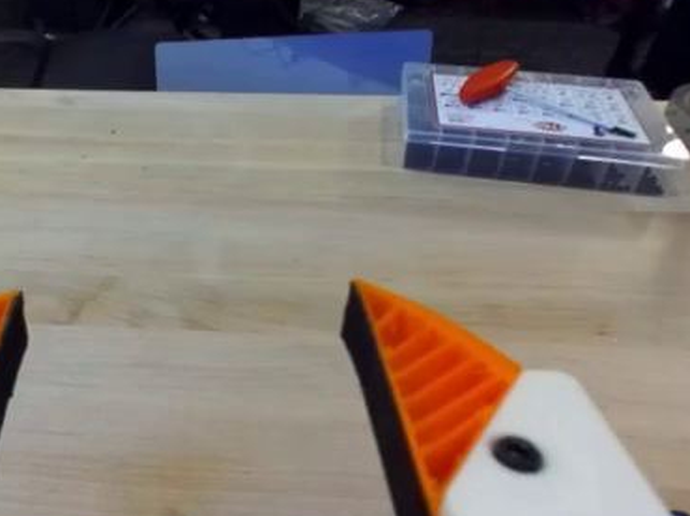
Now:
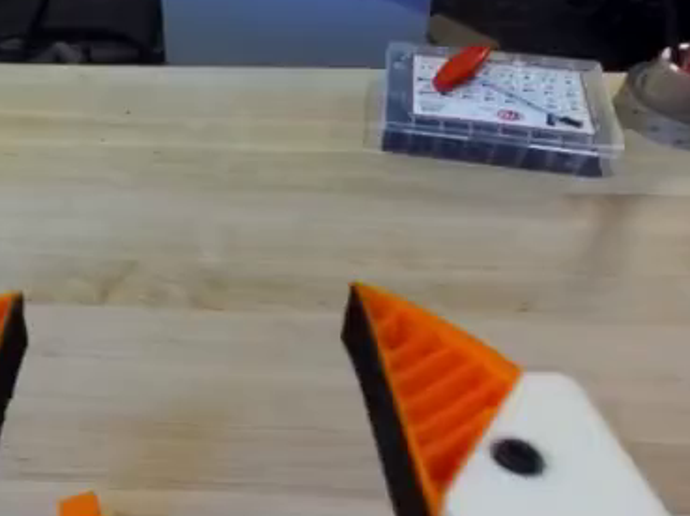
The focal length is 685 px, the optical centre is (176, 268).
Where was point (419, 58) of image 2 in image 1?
[440, 77]
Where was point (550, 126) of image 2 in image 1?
[599, 136]
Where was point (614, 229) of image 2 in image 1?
out of view
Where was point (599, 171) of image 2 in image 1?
[659, 189]
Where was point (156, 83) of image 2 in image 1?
[146, 105]
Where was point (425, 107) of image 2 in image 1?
[452, 118]
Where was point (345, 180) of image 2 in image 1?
[364, 197]
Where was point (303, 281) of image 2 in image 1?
[322, 300]
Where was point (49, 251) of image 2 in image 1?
[10, 265]
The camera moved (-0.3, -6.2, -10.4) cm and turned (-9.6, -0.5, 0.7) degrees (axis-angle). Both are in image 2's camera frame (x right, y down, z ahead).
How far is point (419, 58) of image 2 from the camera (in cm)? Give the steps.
In image 1: (440, 77)
Lens distortion: small
Corrected for the turn = (440, 77) rotated by (9.6, 0.5, -0.7) degrees = (461, -59)
Shift in y = -59 - 58 = -117 px
Pixels from centre = -59 - 268 = -327 px
Depth = (focal length * move down - pixels from centre * move ahead) / shift = (685 * (-6.2) - (-327) * (-10.4)) / (-117) = (-4247 - 3400.8) / (-117) = -7647.8 / (-117) = 65.4 cm
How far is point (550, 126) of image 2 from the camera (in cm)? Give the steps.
In image 1: (599, 136)
Lens distortion: small
Corrected for the turn = (599, 136) rotated by (9.6, 0.5, -0.7) degrees = (626, 5)
Shift in y = 5 - 126 = -121 px
Pixels from centre = 5 - 268 = -263 px
Depth = (focal length * move down - pixels from centre * move ahead) / shift = (685 * (-6.2) - (-263) * (-10.4)) / (-121) = (-4247 - 2735.2) / (-121) = -6982.2 / (-121) = 57.7 cm
